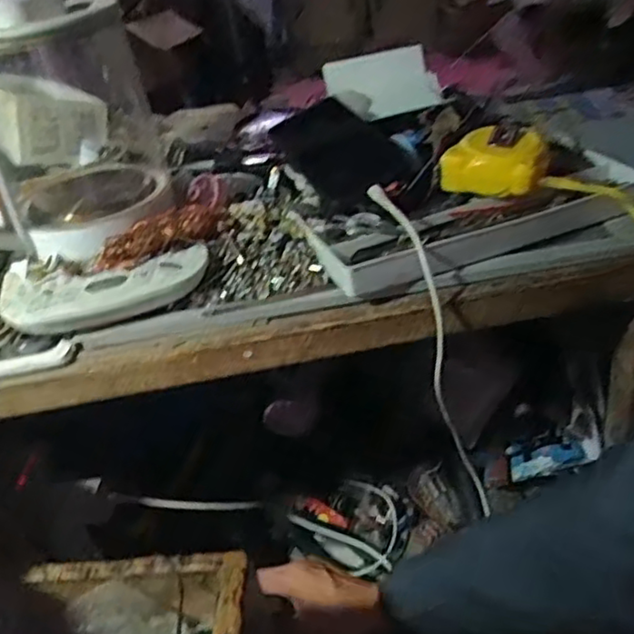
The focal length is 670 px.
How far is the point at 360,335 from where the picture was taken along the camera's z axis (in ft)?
1.720

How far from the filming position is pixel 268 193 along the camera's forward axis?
636 mm

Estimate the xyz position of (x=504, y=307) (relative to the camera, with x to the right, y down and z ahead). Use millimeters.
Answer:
(145, -7, 521)

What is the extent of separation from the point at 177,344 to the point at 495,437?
0.453 meters

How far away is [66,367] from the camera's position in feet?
1.706

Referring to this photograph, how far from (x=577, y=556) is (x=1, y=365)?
0.454 metres

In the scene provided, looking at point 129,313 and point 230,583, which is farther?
point 129,313

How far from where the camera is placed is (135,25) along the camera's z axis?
176.6 cm

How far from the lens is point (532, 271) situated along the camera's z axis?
20.59 inches

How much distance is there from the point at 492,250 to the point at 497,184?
0.061 meters

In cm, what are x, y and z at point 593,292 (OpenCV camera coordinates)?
(21.1, -1.8, 51.3)

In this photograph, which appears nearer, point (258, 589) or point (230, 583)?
point (230, 583)

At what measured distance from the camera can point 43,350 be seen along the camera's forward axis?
21.01 inches

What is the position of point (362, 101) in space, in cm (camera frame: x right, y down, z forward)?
(4.8, -22.3, 69.9)

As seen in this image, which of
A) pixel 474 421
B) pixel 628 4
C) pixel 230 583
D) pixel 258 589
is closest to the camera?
pixel 230 583

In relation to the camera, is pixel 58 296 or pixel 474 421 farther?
pixel 474 421

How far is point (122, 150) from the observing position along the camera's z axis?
0.695 metres

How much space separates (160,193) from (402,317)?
261 mm

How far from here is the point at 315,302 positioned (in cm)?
52.8

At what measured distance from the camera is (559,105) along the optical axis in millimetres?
2010

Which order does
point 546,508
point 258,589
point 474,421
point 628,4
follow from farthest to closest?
point 628,4 → point 474,421 → point 258,589 → point 546,508

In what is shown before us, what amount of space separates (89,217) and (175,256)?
90mm

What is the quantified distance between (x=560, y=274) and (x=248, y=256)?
25.1 cm
